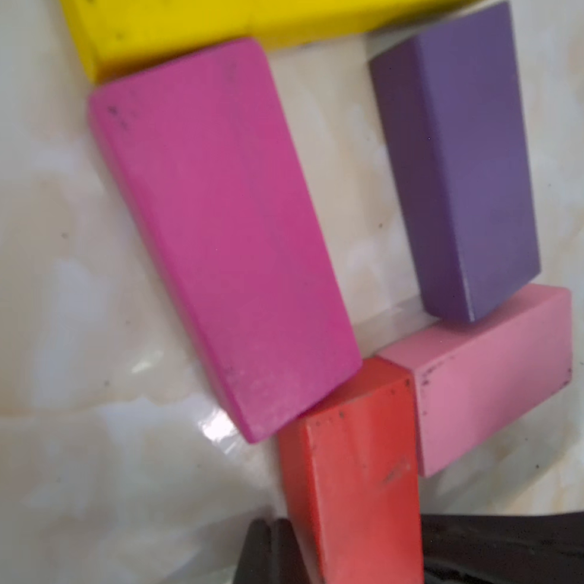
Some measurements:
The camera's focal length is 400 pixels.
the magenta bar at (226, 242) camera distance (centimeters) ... 6.5
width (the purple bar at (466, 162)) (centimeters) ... 3.1
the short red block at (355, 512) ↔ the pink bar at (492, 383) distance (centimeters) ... 4.8
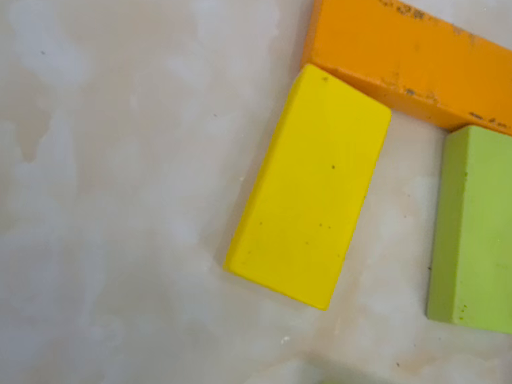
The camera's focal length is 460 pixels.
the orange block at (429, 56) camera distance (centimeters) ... 14.4
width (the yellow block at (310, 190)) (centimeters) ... 3.1
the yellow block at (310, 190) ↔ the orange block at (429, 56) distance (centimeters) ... 5.8
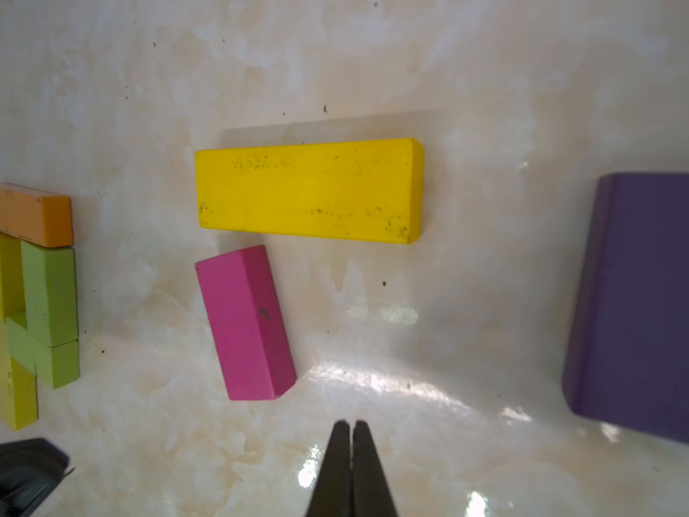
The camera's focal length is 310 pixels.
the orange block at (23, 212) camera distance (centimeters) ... 19.3
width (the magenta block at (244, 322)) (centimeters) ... 3.2
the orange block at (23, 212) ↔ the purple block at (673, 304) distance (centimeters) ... 31.1
